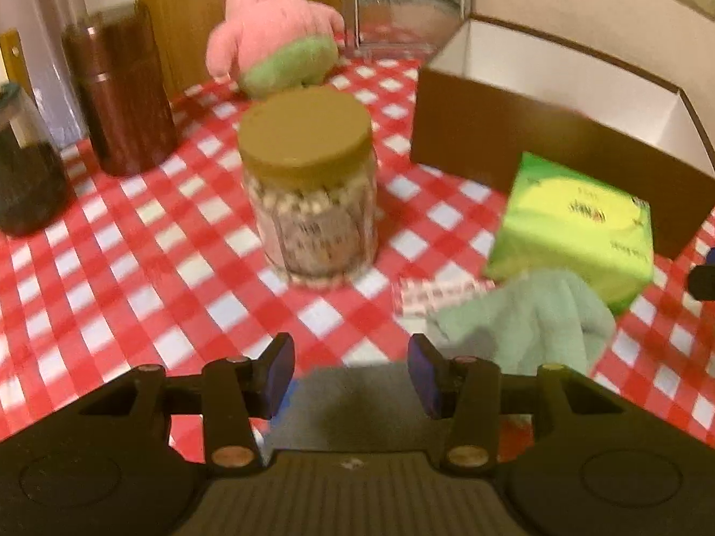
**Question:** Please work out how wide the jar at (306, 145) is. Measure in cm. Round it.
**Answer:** 9

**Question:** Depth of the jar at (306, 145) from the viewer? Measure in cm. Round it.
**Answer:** 25

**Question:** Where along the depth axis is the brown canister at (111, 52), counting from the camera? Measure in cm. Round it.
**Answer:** 33

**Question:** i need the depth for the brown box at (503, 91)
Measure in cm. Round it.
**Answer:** 33

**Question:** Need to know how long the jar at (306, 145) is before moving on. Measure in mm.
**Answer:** 158

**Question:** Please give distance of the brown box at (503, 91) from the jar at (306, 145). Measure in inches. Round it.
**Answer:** 8

